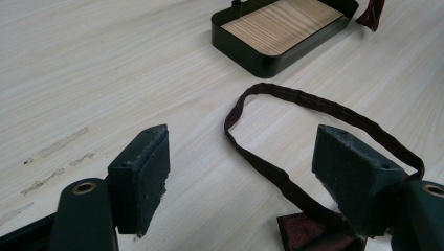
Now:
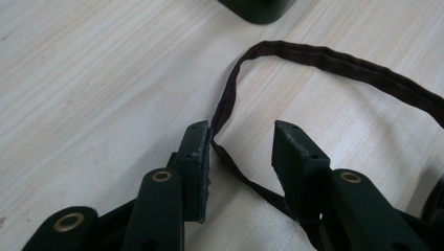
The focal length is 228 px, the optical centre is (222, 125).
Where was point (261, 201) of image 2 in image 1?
[252, 171]
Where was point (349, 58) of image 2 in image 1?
[313, 96]
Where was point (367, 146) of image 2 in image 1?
hidden
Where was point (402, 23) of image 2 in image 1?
[354, 87]
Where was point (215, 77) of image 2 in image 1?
[231, 100]
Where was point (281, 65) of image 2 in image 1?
[272, 99]
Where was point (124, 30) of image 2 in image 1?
[181, 72]
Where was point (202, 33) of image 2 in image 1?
[226, 78]
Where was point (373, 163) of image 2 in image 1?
hidden
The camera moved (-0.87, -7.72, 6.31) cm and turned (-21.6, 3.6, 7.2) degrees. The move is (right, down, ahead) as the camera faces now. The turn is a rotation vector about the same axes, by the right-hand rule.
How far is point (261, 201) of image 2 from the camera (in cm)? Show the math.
Match in image 1: (252, 171)
Lens distortion: small
With the camera's turn undone = (252, 171) rotated by (21.6, -3.6, -7.2) degrees = (237, 81)
Parallax in y = 81 − 201 = -120 px
Pixels from centre = 81 − 125 = -44 px
Depth = (focal length × move down − pixels from centre × move ahead) ÷ parallax = (228 × (-7.72) − (-44) × 6.31) ÷ (-120) = (-1760.16 − (-277.64)) ÷ (-120) = -1482.52 ÷ (-120) = 12.4 cm
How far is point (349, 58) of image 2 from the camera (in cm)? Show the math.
Match in image 1: (313, 96)
Lens distortion: small
With the camera's turn undone = (313, 96) rotated by (21.6, -3.6, -7.2) degrees = (297, -11)
Parallax in y = -11 − 58 = -69 px
Pixels from centre = -11 − 125 = -136 px
Depth = (focal length × move down − pixels from centre × move ahead) ÷ parallax = (228 × (-7.72) − (-136) × 6.31) ÷ (-69) = (-1760.16 − (-858.16)) ÷ (-69) = -902 ÷ (-69) = 13.1 cm
